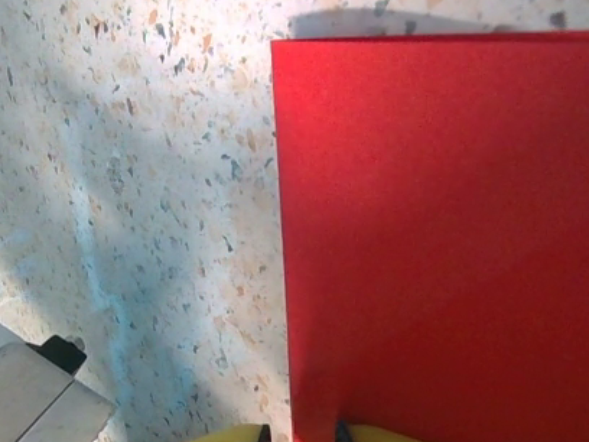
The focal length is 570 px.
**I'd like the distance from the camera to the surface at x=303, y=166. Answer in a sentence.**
It's 7.9 cm away.

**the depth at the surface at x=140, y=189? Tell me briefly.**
Roughly 12.7 cm.

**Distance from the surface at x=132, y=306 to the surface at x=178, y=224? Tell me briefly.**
Around 3.9 cm.

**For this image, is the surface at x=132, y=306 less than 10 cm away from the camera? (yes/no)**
no

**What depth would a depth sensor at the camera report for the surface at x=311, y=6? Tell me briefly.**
7.8 cm, roughly.

